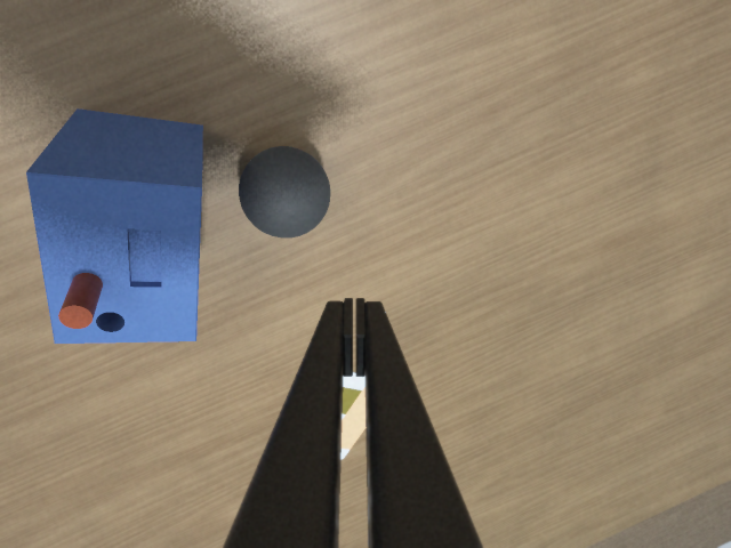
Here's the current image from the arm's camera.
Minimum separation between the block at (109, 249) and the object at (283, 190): 15mm
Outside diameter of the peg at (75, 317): 9mm
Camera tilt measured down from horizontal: 52 deg
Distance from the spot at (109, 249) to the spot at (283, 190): 67mm
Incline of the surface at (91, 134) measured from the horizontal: 90 deg
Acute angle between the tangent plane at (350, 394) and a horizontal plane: 0 deg
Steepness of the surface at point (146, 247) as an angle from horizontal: 0 deg
